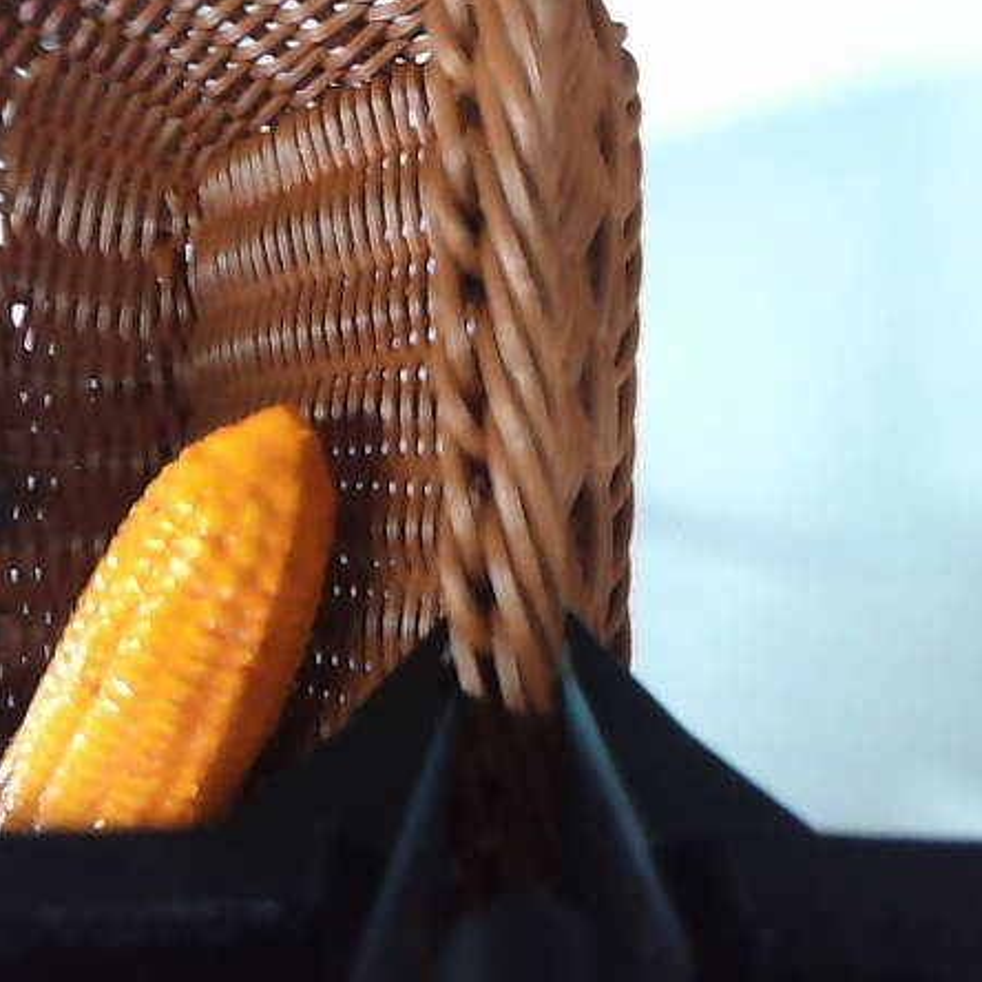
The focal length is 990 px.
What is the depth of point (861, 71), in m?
0.330
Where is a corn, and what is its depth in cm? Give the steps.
Pixel: (184, 629)
Edges: (82, 595), (288, 693)
Size in the image = √((288 − 82)² + (693 − 595)²) = 228 px
True size ≈ 4.5 cm
Depth = focal length × true size / size in the image = 990 × 4.5 / 228 = 19.5 cm
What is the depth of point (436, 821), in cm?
10.0
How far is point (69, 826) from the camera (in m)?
0.176
